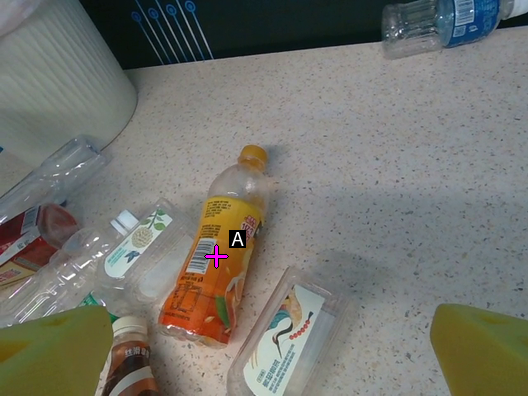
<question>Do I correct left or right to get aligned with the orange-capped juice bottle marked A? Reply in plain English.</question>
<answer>Relative to the gripper, the orange-capped juice bottle marked A is on the left.</answer>
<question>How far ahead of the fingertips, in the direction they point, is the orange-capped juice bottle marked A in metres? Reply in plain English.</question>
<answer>Moving straight along its axis, the tool tip reaches the level of the orange-capped juice bottle marked A after 0.157 meters.</answer>
